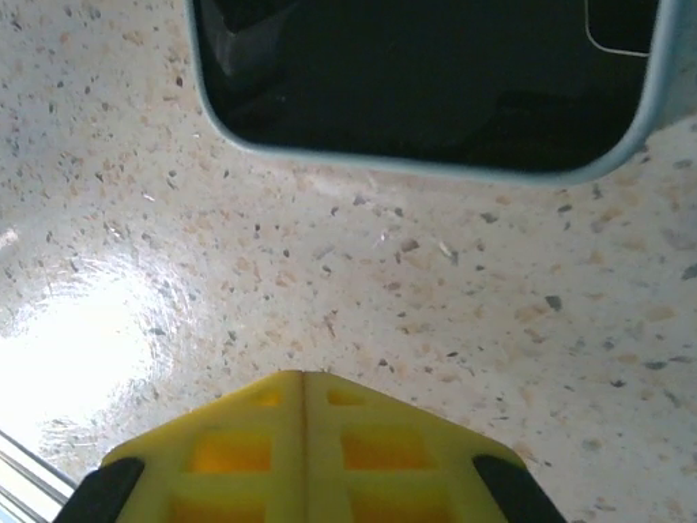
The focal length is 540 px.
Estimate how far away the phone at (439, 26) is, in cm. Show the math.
Actual size ≈ 8.0 cm
Edges: (188, 26), (677, 26)
Size in the image = 677 - 188 = 489 px
Distance from the camera = focal length · actual size / size in the image = 540 · 8.0 / 489 = 8.8 cm
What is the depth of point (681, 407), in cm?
8.4
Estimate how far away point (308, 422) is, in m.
0.07
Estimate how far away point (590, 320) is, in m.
0.09
